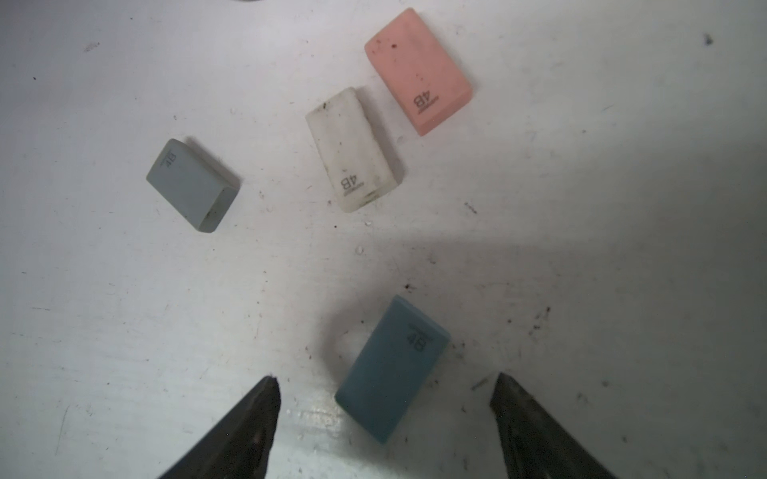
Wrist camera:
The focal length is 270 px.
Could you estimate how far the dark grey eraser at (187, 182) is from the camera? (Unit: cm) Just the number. 12.9
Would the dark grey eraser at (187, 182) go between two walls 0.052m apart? Yes.
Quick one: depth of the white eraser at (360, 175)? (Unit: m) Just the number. 0.109
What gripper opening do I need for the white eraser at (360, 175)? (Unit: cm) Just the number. 2.3
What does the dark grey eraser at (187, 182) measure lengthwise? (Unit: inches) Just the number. 1.8
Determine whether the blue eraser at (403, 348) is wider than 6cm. No.
